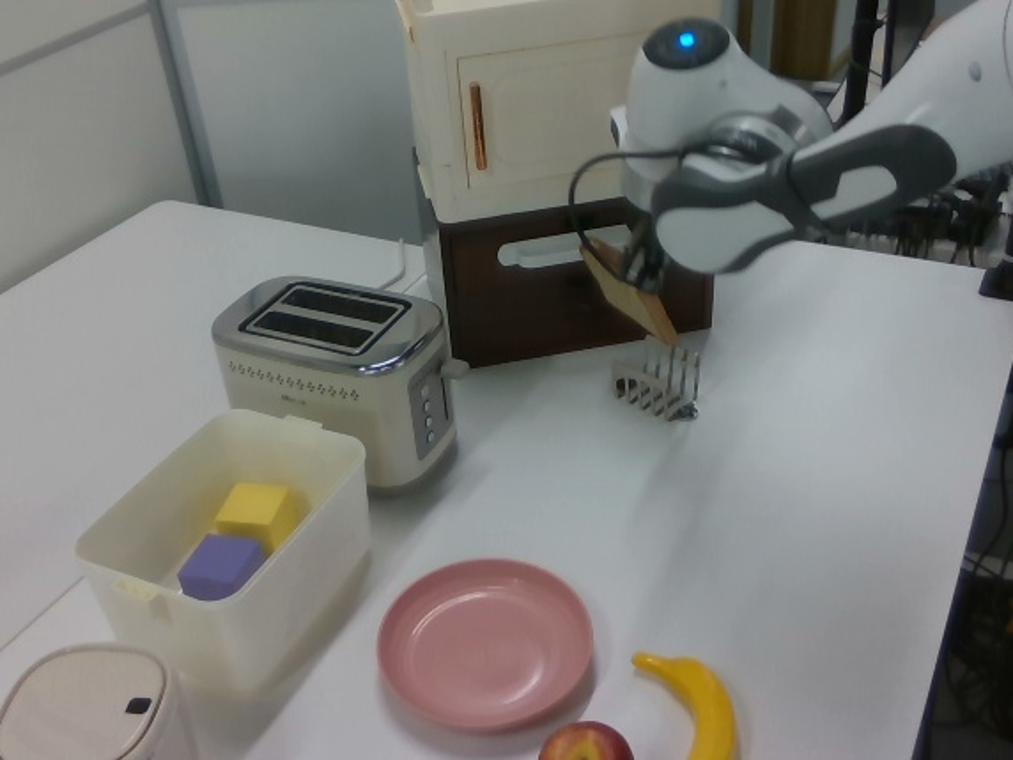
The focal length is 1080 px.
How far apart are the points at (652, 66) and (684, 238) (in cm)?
14.6
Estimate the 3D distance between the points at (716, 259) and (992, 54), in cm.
25.6
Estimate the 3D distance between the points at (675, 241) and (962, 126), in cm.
23.8
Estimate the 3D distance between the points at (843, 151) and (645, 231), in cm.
32.3
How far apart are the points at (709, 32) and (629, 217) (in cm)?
22.4
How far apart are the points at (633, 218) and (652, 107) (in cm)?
16.9
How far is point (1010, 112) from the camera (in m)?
0.680
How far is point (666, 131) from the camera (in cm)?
91.9
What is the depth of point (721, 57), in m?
0.872
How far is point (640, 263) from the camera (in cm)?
108.7
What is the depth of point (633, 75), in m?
0.915
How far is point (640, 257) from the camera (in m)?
1.087
